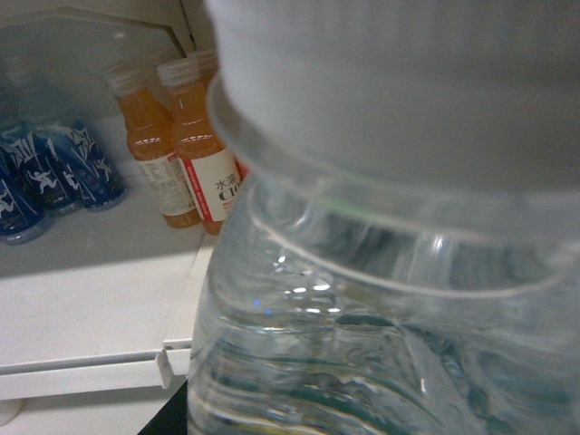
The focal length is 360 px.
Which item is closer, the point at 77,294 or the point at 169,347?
the point at 169,347

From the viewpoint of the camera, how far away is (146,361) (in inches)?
13.25

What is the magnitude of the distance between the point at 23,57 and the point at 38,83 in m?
0.036

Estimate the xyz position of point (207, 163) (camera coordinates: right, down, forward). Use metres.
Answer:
(-0.098, -0.067, 0.394)

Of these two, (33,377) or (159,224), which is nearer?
(33,377)

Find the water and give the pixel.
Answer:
(362, 300)

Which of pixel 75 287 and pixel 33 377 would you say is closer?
pixel 33 377

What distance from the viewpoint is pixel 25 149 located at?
1.695ft

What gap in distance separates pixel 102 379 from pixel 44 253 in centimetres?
25.7

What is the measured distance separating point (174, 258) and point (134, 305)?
0.244ft

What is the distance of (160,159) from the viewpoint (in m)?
0.430

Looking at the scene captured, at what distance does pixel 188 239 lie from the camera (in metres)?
0.470

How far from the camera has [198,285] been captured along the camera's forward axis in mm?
386

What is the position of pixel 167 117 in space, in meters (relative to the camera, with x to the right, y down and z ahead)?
(-0.153, -0.128, 0.426)

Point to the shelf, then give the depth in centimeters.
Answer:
[91, 300], 41.2 centimeters

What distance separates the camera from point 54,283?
45.1cm

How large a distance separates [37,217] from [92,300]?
0.759 ft

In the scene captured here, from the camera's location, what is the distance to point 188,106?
14.77 inches

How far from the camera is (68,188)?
56.4 centimetres
